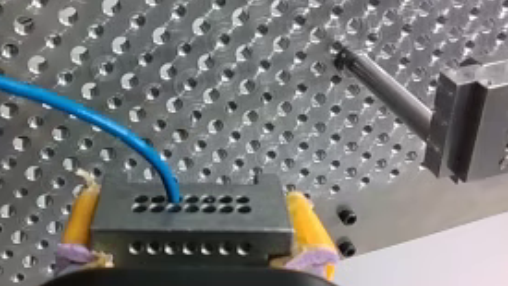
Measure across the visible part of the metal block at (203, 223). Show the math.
Real size ≈ 4.0 cm
Edge pixels: (93, 226), (289, 221)
Size in the image = √((289 - 93)² + (226 - 221)²) = 196 px
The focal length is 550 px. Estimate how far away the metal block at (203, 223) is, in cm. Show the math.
Depth = focal length · real size / size in the image = 550 · 4.0 / 196 = 11.2 cm
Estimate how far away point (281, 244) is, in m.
0.112
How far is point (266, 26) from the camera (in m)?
0.279
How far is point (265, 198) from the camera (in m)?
0.122
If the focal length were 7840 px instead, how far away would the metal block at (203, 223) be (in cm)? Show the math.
Depth = focal length · real size / size in the image = 7840 · 4.0 / 196 = 160.0 cm
